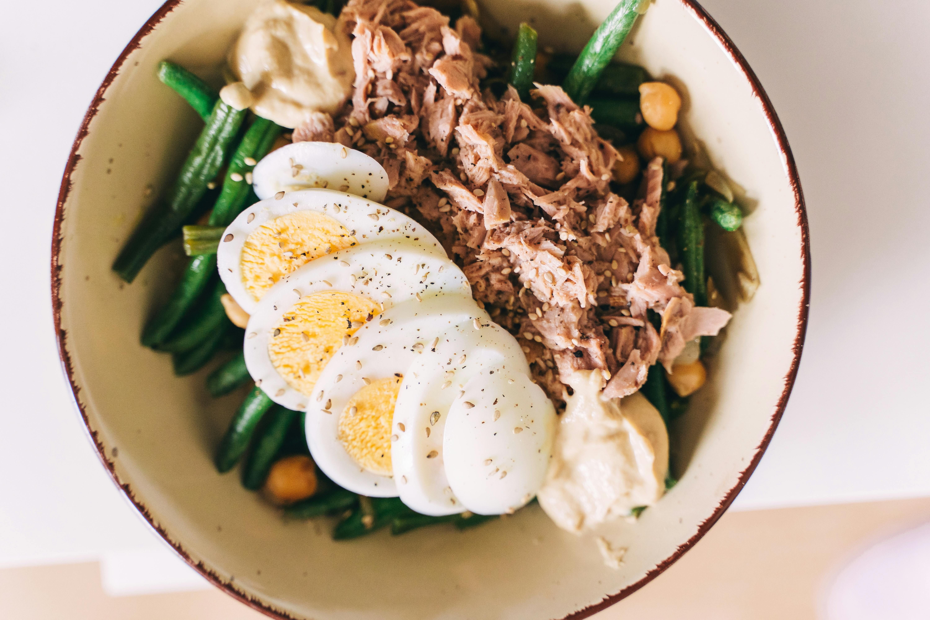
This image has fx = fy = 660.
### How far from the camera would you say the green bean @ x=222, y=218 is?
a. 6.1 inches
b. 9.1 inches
a

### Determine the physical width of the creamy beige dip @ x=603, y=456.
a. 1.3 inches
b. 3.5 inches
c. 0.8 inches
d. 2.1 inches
a

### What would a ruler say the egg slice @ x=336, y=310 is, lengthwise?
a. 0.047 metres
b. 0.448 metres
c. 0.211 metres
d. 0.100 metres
a

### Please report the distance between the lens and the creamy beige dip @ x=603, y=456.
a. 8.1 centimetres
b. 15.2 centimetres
b

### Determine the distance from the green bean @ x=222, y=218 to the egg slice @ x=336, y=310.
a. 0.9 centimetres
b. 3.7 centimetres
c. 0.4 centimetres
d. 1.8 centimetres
b

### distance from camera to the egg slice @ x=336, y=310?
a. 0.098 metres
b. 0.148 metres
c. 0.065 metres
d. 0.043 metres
b

